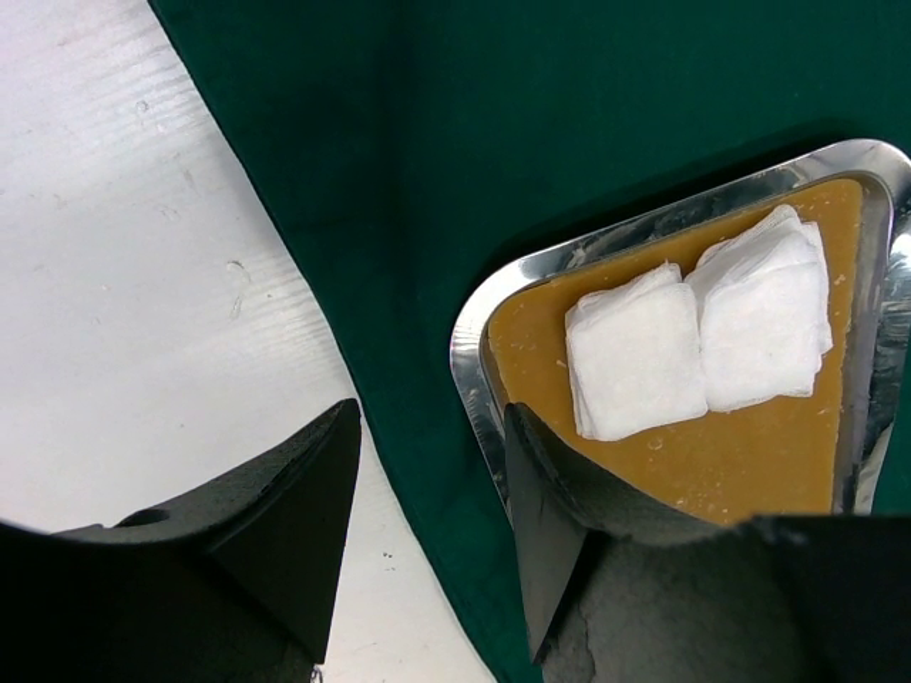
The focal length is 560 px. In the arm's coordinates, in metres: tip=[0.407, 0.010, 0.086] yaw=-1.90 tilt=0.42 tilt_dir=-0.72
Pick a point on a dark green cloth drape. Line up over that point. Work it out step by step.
Dark green cloth drape: pixel (424, 141)
Where the gripper would land: (412, 313)
Offset right in the picture ≈ 0.006 m
Offset up in the picture ≈ 0.059 m
Picture right, in the arm's axes = (cos(yaw), sin(yaw)) = (cos(-1.90), sin(-1.90)) = (-0.323, -0.946)
Picture up, in the arm's axes = (-sin(yaw), cos(yaw)) = (0.946, -0.323)
Move = offset right × picture right + offset up × picture up = 0.006 × (-0.323, -0.946) + 0.059 × (0.946, -0.323) = (0.054, -0.025) m
Goal = tip + move = (0.407, 0.010) + (0.054, -0.025) = (0.461, -0.015) m
Length of the move = √(0.054² + (-0.025)²) = 0.060 m
Lined up before moving (within 0.02 m)? 0.060 ≥ 0.02, so no
